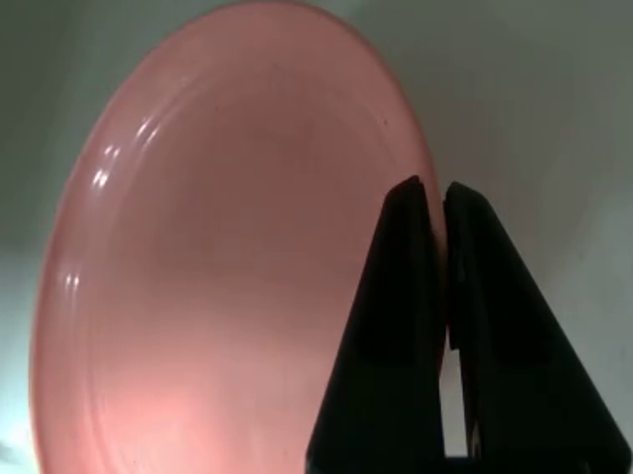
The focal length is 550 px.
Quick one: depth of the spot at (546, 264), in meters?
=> Close to 0.152 meters.
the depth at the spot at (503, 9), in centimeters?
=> Approximately 20.1 centimeters.
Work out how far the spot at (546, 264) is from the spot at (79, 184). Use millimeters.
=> I'd say 158 millimeters.
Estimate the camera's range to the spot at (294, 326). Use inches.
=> The depth is 6.3 inches.
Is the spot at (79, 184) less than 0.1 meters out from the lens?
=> nope
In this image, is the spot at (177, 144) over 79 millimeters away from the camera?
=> yep
